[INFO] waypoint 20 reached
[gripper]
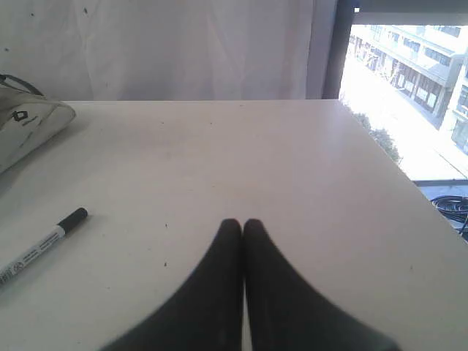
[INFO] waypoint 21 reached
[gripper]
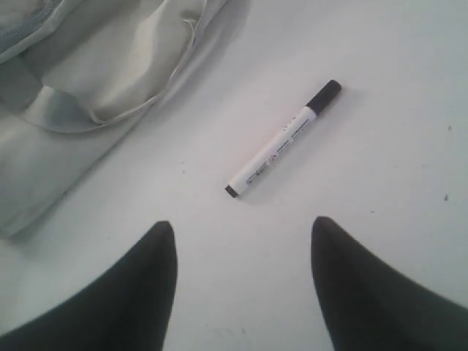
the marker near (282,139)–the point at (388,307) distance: 250mm
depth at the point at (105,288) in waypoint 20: 332mm
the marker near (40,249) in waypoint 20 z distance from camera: 364mm
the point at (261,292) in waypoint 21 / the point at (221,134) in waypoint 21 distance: 144mm
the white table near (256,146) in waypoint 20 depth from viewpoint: 579mm
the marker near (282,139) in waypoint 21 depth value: 313mm
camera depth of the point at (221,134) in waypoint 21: 341mm
